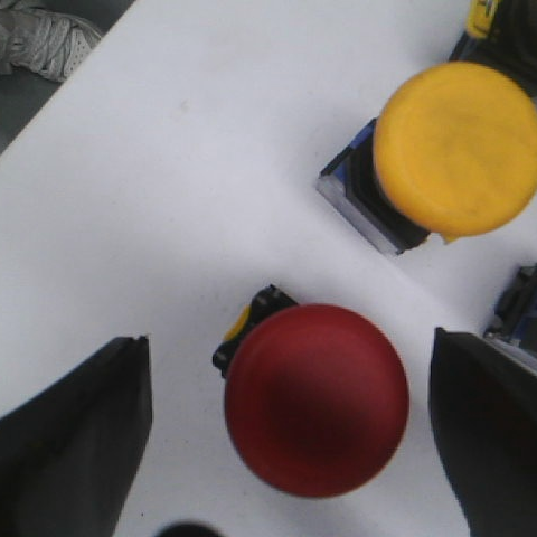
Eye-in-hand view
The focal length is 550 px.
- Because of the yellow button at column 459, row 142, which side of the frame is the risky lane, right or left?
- right
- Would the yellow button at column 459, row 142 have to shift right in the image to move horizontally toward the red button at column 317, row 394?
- no
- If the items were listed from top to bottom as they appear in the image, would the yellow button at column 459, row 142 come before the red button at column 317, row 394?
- yes
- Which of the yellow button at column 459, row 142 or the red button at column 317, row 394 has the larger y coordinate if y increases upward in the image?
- the yellow button
